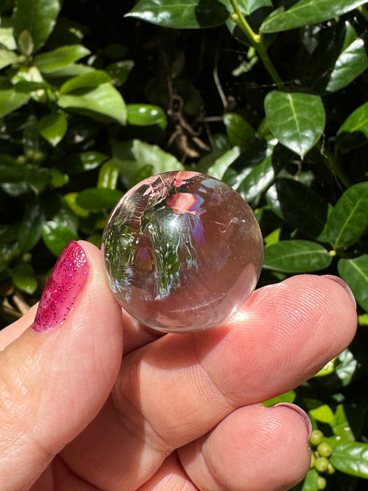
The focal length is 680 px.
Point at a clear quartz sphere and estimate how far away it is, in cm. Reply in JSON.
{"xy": [182, 252], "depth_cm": 11.3}
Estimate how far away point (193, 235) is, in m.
0.11
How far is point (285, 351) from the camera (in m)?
0.13
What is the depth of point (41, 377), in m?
0.12
